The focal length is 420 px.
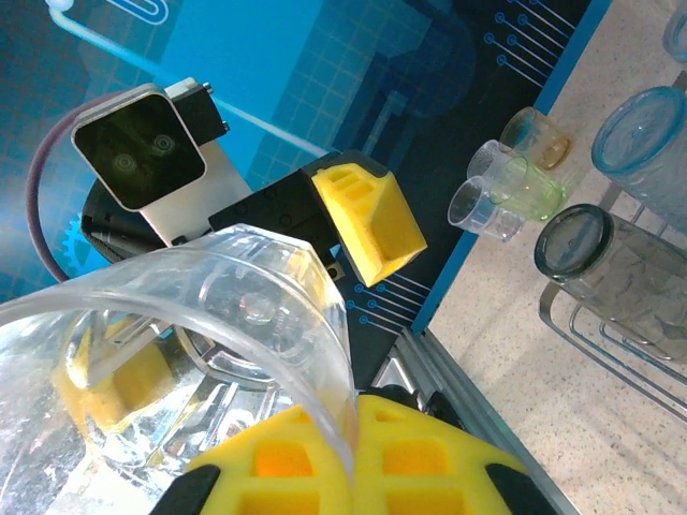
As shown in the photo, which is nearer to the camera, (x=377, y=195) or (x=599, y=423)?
(x=377, y=195)

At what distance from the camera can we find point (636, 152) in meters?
0.28

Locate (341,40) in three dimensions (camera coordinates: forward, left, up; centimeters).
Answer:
(69.0, 0.5, 36.6)

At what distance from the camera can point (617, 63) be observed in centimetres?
58.8

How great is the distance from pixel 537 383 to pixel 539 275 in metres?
0.15

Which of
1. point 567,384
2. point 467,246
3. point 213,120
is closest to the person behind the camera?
point 213,120

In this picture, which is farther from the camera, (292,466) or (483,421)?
(483,421)

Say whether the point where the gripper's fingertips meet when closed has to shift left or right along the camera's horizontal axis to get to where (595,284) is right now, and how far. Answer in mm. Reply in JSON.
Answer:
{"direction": "right", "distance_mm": 172}

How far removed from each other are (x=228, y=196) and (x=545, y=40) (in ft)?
2.46

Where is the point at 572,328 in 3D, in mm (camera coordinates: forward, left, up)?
(460, -251, -74)

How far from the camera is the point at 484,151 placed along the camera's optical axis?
2.207 feet

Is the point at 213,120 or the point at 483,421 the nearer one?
the point at 213,120

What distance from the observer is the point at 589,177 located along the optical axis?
546mm

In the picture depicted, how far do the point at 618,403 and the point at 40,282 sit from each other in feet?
2.83

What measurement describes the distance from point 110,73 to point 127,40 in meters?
0.06

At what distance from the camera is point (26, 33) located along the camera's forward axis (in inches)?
24.44

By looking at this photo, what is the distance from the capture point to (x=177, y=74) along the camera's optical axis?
666mm

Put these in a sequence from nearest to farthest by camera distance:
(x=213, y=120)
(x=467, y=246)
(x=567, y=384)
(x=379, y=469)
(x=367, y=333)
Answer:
(x=379, y=469) < (x=213, y=120) < (x=567, y=384) < (x=467, y=246) < (x=367, y=333)

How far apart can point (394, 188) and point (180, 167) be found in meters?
0.10

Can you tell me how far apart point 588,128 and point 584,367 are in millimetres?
349

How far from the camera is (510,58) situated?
740 mm

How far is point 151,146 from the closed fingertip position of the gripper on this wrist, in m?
0.15

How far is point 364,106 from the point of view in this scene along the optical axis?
2.378ft

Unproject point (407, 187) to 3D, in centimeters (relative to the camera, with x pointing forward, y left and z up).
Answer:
(77.5, -11.5, 13.8)

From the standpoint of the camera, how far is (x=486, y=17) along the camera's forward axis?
2.346 ft

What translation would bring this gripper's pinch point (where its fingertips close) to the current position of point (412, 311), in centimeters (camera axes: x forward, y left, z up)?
(75.4, -13.5, -6.6)

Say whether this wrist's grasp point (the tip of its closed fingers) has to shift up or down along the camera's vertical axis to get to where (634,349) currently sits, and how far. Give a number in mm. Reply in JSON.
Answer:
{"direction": "down", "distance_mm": 48}
